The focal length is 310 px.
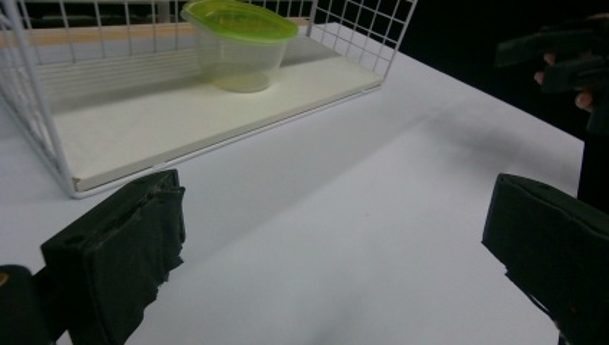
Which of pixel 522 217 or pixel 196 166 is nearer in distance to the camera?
pixel 522 217

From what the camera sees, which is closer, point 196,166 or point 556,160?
point 196,166

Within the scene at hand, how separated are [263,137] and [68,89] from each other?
164mm

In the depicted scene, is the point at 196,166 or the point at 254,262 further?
the point at 196,166

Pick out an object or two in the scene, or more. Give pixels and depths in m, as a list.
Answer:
- green lid (243, 20): 0.324 m

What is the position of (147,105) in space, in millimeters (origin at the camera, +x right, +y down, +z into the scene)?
(-133, -57, 263)

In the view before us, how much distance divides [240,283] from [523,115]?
537mm

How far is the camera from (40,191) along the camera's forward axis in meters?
0.193

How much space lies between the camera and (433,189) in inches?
11.58

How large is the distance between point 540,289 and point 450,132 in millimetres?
353

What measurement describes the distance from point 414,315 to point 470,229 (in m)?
0.111

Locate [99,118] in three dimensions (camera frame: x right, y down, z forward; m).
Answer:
(-0.156, -0.041, 0.236)

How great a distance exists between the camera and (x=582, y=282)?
0.212 ft

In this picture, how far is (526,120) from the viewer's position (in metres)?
0.495

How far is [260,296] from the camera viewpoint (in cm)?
17.6

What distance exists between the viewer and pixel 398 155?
32.4cm

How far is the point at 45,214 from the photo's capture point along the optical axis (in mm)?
182

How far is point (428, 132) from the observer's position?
380mm
